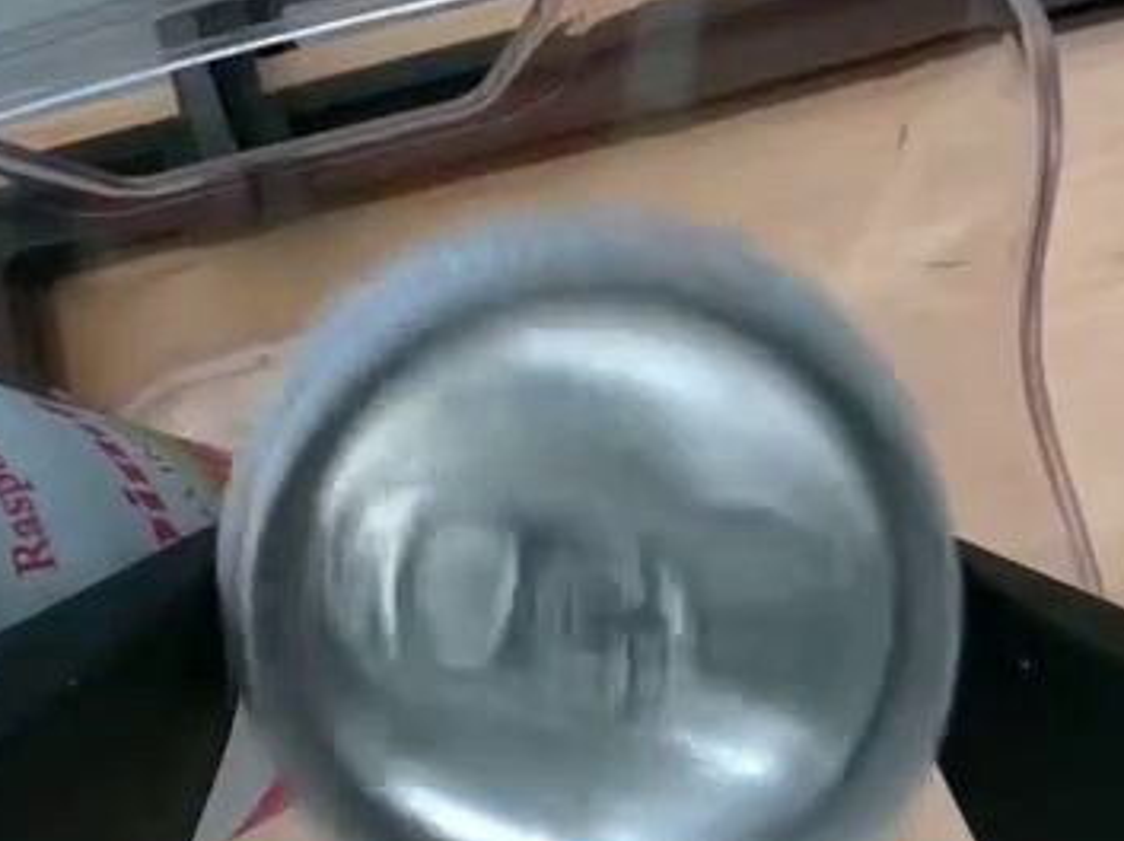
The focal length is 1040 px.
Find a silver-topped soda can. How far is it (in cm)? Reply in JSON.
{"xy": [581, 568], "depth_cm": 8.4}
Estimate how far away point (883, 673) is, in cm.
8.1
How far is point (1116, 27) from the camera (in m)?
0.203
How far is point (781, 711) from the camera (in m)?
0.082
